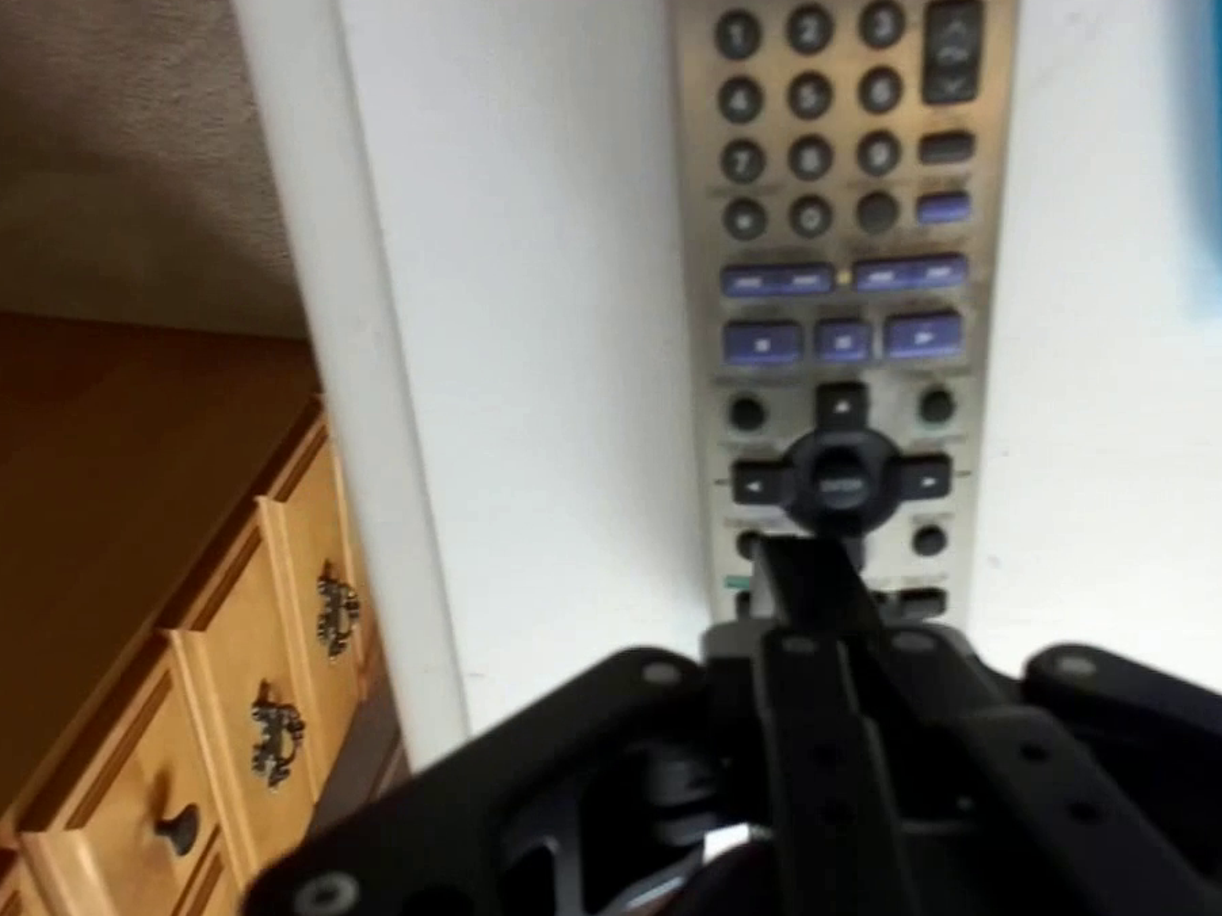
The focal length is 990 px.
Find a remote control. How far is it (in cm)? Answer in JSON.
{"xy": [844, 76], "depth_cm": 14.3}
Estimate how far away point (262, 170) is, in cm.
87.0
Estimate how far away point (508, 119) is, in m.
0.174
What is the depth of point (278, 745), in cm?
82.4
